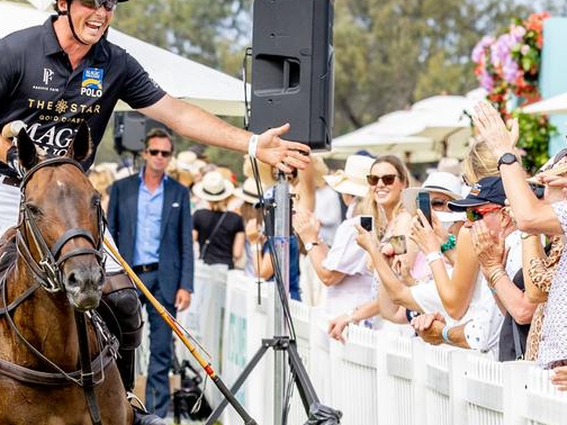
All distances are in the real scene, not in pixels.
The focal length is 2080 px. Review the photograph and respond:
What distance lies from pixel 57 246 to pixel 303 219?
5545 mm

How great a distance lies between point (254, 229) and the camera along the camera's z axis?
20.1 metres

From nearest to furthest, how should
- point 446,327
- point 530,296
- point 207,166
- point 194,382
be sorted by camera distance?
1. point 530,296
2. point 446,327
3. point 194,382
4. point 207,166

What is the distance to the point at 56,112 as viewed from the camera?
10.2 metres

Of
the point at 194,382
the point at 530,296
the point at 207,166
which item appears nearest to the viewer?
the point at 530,296

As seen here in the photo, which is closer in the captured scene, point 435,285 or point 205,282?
point 435,285

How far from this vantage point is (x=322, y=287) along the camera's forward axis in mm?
18054

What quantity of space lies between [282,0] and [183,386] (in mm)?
9062

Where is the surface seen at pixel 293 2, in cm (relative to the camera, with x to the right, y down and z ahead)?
(5, -114, 1132)

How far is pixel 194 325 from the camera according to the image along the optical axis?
2228 centimetres

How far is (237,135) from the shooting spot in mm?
10591

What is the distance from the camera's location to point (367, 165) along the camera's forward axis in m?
16.5

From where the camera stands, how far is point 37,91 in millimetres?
10122

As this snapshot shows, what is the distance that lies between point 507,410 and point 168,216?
38.2 ft

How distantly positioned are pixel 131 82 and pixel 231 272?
8.72 meters

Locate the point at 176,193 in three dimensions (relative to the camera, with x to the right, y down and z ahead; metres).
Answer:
(-1.00, -0.17, 19.39)

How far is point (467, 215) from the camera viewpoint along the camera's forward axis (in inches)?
388

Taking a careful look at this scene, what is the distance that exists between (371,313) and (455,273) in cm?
243

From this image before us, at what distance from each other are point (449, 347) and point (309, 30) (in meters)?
2.83

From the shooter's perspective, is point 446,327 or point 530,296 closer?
point 530,296

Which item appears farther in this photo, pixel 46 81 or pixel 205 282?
pixel 205 282

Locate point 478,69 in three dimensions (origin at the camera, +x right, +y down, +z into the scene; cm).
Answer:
(265, -195, 2826)

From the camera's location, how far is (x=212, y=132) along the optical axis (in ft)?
35.5
